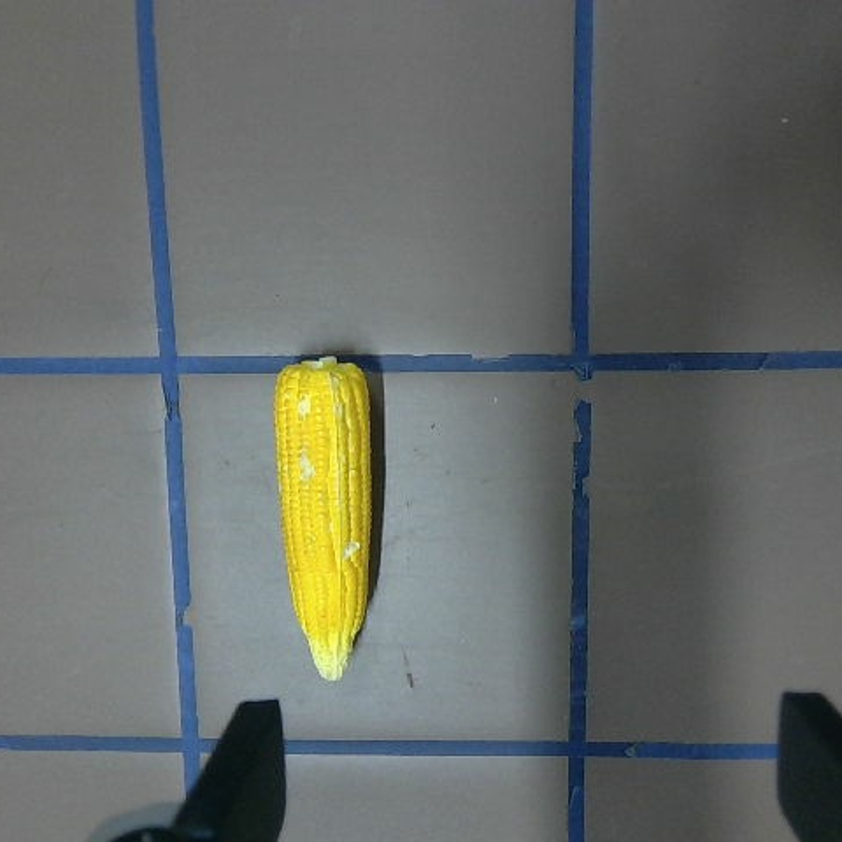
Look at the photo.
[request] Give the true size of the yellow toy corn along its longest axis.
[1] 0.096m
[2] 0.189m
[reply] 2
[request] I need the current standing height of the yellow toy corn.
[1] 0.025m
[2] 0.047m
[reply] 2
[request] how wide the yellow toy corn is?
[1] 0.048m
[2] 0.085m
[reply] 1
